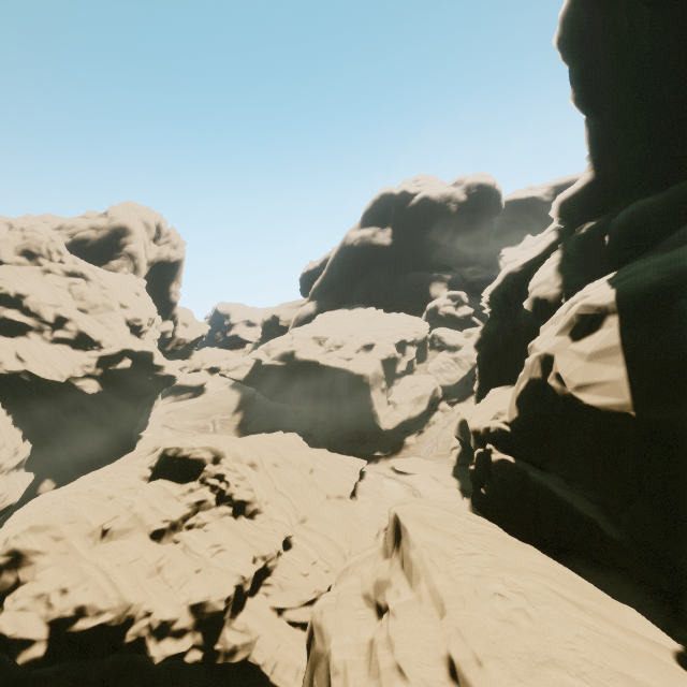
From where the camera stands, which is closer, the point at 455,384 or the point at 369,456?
the point at 369,456

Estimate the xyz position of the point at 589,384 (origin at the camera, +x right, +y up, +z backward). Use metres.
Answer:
(9.47, -1.59, -13.20)

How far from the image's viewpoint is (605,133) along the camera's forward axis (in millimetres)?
21891

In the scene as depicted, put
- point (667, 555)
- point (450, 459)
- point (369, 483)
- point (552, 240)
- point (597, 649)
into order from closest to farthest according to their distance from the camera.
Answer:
point (597, 649)
point (667, 555)
point (552, 240)
point (369, 483)
point (450, 459)

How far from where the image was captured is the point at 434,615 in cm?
898

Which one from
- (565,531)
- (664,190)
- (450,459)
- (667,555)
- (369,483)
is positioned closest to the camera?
(667,555)

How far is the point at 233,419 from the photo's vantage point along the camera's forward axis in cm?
7594

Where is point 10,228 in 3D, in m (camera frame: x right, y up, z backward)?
(-55.40, 19.18, -57.09)

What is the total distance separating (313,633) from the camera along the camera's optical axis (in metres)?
11.2

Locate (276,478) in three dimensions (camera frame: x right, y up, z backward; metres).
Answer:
(-4.72, -9.47, -24.16)

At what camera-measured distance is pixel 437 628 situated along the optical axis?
8.65 m

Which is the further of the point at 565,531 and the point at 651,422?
the point at 565,531

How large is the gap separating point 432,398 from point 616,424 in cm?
3600

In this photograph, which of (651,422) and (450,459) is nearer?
(651,422)

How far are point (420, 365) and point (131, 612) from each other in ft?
148

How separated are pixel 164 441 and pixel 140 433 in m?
50.7

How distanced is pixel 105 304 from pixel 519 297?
5724 cm

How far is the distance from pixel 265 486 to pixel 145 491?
6922 millimetres

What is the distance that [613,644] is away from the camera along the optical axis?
766cm

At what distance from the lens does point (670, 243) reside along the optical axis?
15906mm

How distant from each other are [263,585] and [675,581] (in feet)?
56.4

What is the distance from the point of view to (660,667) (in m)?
7.40

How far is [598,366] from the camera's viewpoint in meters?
13.3
